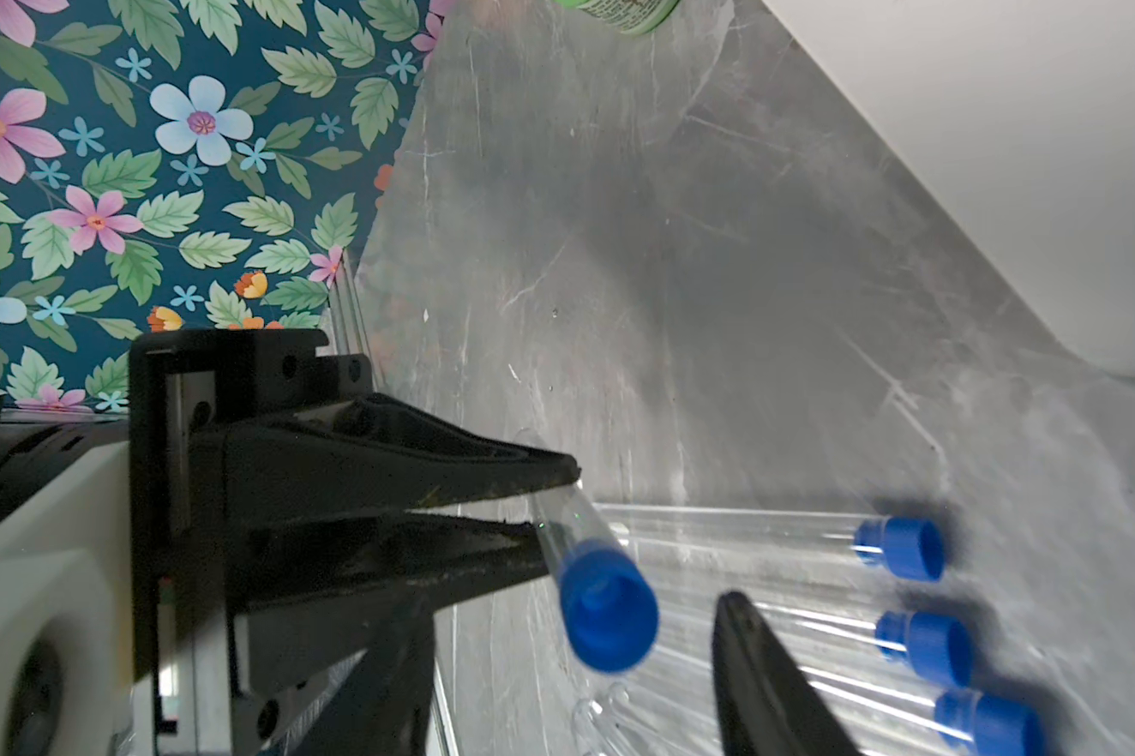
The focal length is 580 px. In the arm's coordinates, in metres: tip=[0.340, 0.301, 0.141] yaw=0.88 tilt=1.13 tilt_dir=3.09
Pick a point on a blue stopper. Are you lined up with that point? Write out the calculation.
Blue stopper: pixel (606, 597)
Where the gripper would land if lowered vertically: (906, 584)
Gap right in the picture ≈ 0.008 m, after correcting for the viewing angle (in raw pixels, the point is left of the landing spot)
Gap up in the picture ≈ 0.004 m
Picture right, in the arm's axes = (cos(yaw), sin(yaw)) = (cos(0.88), sin(0.88)) = (0.637, 0.771)
Picture up, in the arm's axes = (-sin(yaw), cos(yaw)) = (-0.771, 0.637)
Move = gap right × picture right + gap up × picture up = 0.008 × (0.637, 0.771) + 0.004 × (-0.771, 0.637) = (0.002, 0.009) m
Target = tip + move = (0.340, 0.301) + (0.002, 0.009) = (0.342, 0.310) m
Length of the move = √(0.002² + 0.009²) = 0.009 m
Lined up (within 0.02 m)? 0.009 < 0.02, so yes
